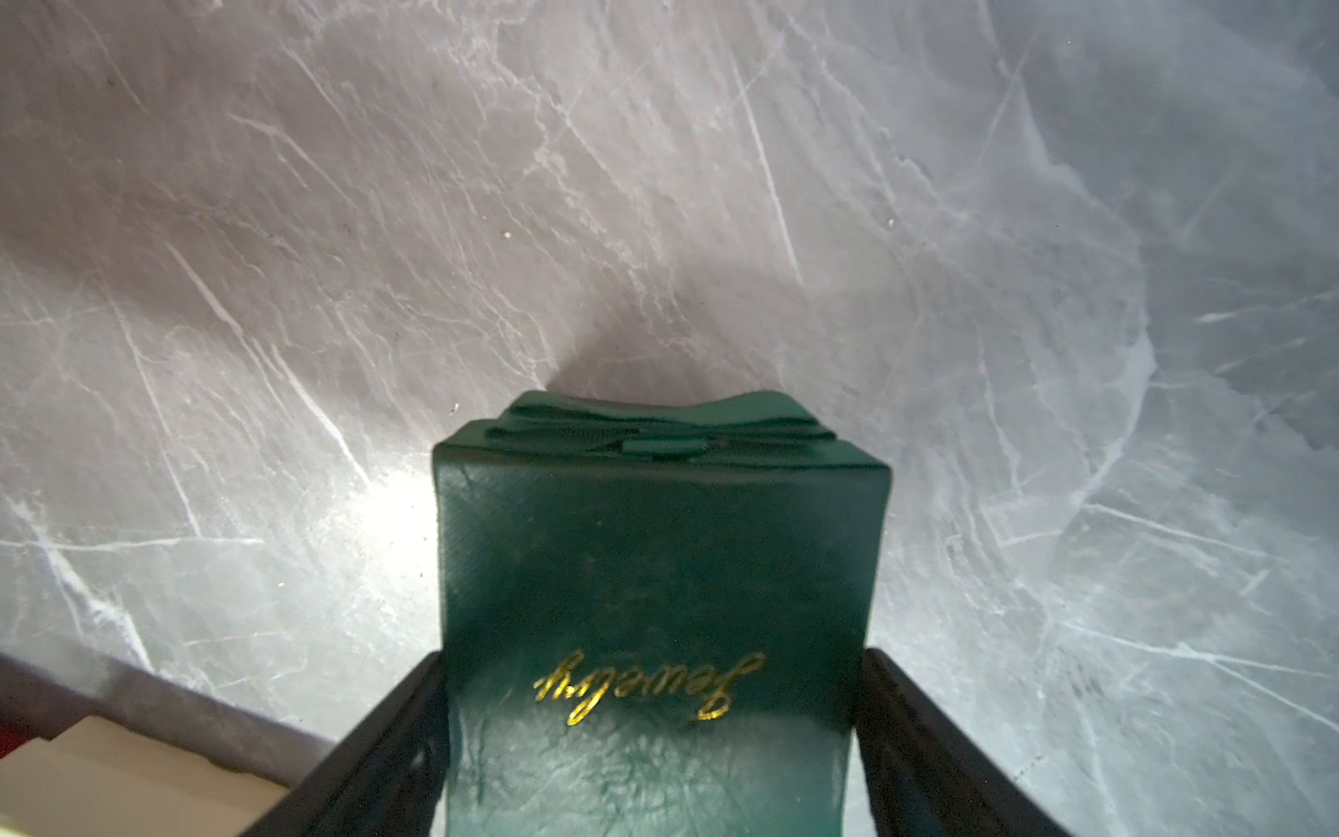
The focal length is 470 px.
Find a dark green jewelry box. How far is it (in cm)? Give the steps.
Location: (662, 542)
Endpoints: (443, 614), (867, 614)
Size in the image = 867 - 443 = 424 px
True size ≈ 8.1 cm
Depth = focal length * true size / size in the image = 470 * 8.1 / 424 = 9.0 cm
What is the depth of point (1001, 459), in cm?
15.1
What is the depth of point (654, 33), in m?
0.13
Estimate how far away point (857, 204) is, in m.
0.14
